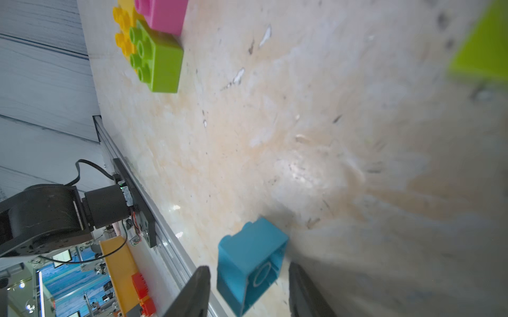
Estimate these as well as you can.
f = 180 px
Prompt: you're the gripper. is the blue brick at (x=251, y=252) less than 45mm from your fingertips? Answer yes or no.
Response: yes

